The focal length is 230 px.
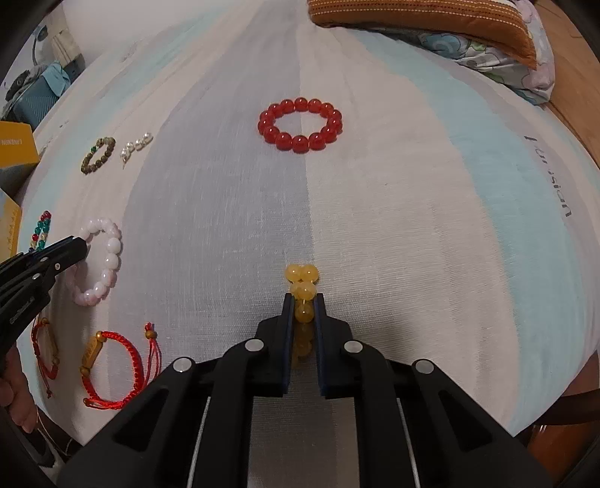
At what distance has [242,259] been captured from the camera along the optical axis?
0.433 ft

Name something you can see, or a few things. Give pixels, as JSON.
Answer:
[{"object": "red bead bracelet", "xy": [300, 125]}, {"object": "yellow bead bracelet", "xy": [302, 276]}]

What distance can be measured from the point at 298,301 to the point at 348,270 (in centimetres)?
3.5

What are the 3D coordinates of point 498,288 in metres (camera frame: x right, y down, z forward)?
(0.136, 0.031, 0.120)

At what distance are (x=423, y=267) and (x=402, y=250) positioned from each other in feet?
0.057

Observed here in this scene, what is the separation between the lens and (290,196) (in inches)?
5.92

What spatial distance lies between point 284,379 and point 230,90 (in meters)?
0.287

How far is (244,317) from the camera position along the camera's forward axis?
119 mm

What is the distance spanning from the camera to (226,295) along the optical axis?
123mm

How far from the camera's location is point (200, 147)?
172 mm

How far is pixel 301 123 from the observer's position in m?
0.184

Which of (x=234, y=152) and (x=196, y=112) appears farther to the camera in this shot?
(x=196, y=112)

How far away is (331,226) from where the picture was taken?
14.1 cm

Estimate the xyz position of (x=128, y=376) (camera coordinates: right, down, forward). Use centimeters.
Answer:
(-11.4, 8.4, 9.6)

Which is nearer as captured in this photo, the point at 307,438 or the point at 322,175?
the point at 307,438

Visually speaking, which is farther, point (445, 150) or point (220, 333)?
point (445, 150)

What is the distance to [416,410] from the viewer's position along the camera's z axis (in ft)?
0.160

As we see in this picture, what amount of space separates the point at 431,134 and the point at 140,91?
0.467m
